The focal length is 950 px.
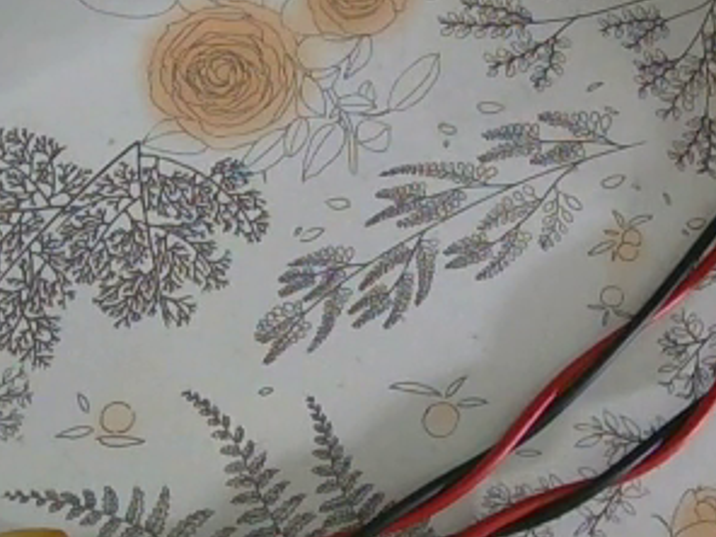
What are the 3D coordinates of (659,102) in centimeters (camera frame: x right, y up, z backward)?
(8.0, 4.4, -24.5)

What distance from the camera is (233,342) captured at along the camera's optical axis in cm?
22.3

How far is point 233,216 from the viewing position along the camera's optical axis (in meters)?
0.23

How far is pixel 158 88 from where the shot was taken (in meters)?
0.24

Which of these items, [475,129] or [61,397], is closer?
[61,397]

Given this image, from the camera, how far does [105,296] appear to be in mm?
225

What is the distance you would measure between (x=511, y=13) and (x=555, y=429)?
0.11m

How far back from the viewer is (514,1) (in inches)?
9.93

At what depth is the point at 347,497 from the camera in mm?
214

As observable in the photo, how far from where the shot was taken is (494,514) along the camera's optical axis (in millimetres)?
207

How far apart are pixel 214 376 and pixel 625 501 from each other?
0.324ft

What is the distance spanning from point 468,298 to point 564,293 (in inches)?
0.94

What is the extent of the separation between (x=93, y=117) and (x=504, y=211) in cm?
10.6

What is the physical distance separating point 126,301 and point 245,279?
0.03 metres

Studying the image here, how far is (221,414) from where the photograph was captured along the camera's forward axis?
21.8 centimetres

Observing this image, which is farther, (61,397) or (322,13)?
(322,13)

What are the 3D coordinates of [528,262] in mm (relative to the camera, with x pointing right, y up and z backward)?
(42, 2, -231)

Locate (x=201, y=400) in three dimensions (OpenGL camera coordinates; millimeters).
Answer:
(-35, -30, -219)

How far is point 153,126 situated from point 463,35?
0.08 m

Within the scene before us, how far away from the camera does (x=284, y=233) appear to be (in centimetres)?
23.1
